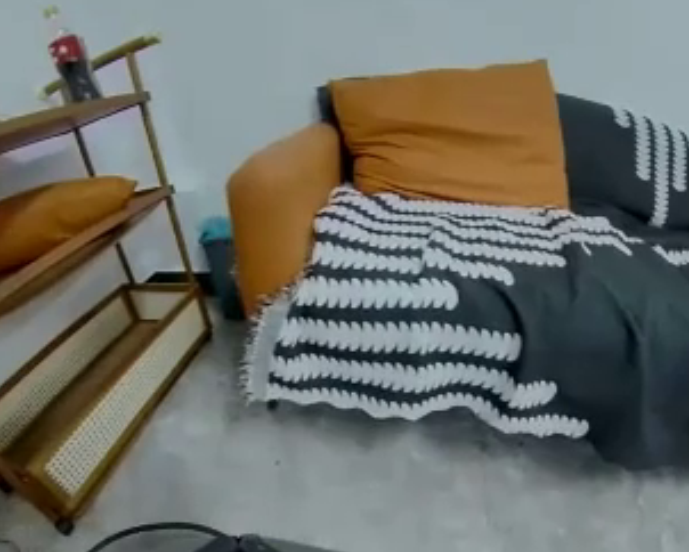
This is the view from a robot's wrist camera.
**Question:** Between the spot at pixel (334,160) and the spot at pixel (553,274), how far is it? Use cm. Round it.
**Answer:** Approx. 50cm

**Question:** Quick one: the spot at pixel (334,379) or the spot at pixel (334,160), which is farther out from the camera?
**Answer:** The spot at pixel (334,160)

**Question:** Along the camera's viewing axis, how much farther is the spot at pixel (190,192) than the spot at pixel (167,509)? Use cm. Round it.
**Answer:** Approx. 60cm

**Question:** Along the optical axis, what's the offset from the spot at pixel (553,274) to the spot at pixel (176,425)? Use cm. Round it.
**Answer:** Approx. 14cm

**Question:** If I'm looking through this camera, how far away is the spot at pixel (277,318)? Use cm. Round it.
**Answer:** Approx. 50cm

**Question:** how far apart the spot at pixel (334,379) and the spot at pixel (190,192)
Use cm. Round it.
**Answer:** Approx. 85cm

